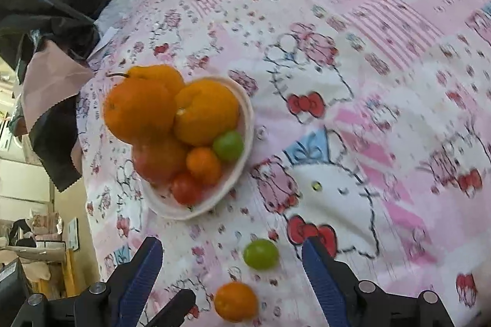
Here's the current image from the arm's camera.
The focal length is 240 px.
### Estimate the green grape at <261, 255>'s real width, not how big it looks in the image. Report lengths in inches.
Around 1.4 inches.

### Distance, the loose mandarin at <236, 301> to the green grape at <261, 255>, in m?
Around 0.052 meters.

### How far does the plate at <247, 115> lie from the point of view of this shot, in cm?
Around 25.9 centimeters.

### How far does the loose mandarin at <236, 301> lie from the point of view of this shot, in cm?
Around 20.8 centimeters.

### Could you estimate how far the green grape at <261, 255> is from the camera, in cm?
Around 21.7 centimeters.

